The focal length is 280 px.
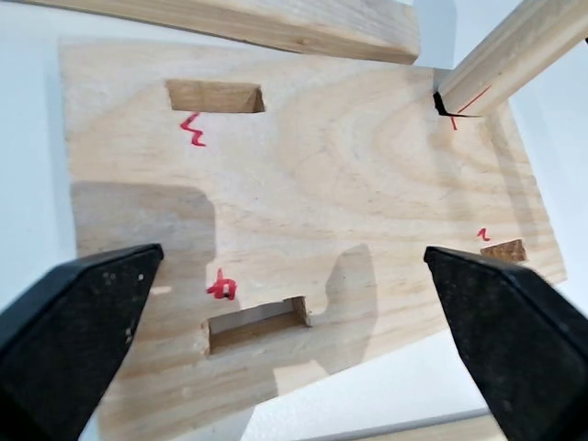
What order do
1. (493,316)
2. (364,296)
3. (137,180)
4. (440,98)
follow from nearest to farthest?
(493,316) → (137,180) → (364,296) → (440,98)

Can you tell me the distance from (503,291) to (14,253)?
0.495 feet

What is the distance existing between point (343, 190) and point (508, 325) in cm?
8.0

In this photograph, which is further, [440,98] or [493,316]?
[440,98]

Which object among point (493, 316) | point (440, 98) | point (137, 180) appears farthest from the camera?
point (440, 98)

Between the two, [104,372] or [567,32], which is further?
[567,32]

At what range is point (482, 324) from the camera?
70mm

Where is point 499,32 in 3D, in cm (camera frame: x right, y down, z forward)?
(9.7, -9.6, 12.9)

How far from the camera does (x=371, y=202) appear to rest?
13.0 cm

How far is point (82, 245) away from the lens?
0.094 m

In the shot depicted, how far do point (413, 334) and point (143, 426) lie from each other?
0.107m

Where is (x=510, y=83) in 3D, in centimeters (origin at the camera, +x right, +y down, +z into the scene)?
(10.9, -7.8, 14.0)

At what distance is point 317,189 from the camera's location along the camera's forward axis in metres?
0.122

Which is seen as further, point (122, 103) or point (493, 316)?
point (122, 103)

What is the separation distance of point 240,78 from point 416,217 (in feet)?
0.337

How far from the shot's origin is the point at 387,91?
0.147 m

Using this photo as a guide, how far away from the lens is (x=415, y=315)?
125 mm

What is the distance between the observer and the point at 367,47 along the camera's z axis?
0.513 feet

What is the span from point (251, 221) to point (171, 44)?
0.079 m

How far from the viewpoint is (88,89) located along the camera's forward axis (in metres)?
0.101

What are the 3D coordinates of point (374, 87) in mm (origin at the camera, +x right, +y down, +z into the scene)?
(42, -77, 144)

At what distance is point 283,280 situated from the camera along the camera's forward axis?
0.110 metres

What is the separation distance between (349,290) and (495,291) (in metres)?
0.058
